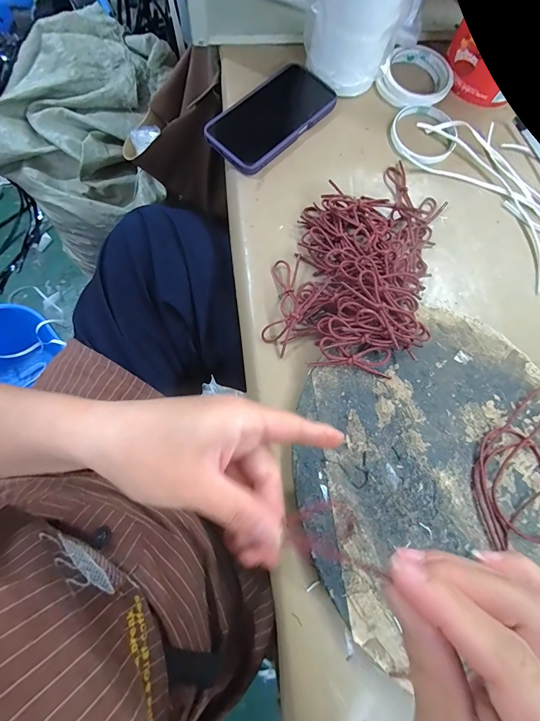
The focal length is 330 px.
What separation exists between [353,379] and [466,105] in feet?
1.274

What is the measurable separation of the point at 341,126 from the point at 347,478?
405 millimetres

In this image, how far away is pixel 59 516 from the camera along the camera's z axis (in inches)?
11.85

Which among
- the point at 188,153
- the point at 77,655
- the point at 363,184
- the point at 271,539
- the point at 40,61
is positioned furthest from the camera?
the point at 40,61

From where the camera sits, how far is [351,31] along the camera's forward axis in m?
0.346

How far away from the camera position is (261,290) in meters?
0.350

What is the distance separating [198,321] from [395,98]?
368 mm

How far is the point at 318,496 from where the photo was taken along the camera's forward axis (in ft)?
0.964

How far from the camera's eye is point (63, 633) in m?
0.194

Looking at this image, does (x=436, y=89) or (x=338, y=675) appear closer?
(x=338, y=675)

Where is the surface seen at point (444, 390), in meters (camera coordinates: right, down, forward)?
(0.172, 0.029, 0.324)

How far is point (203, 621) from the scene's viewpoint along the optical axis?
32.5cm

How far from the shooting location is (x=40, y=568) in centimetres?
21.3

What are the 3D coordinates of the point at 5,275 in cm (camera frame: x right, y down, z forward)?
(-80.5, -26.0, 99.9)

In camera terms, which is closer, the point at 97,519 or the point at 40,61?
the point at 97,519

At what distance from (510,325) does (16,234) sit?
1.305 m

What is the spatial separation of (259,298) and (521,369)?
277 millimetres

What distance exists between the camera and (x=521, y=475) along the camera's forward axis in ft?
1.017

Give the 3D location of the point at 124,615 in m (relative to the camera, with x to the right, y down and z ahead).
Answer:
(-0.112, 0.195, 0.251)

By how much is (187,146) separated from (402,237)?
40.5 centimetres

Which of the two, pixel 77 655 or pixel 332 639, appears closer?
pixel 77 655

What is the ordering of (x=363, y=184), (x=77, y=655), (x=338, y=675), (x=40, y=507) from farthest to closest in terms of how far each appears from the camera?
(x=363, y=184) → (x=40, y=507) → (x=338, y=675) → (x=77, y=655)

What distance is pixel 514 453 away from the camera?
1.016 feet
